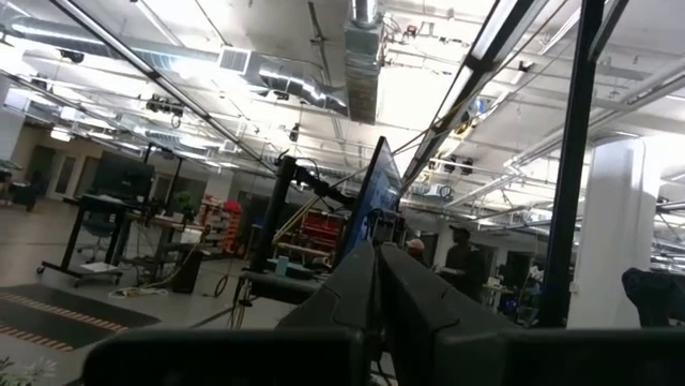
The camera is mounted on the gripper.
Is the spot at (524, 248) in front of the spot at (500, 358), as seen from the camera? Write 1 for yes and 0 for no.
0
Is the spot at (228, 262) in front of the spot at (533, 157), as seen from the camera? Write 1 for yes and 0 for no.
0
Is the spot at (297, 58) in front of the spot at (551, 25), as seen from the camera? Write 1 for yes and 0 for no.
0
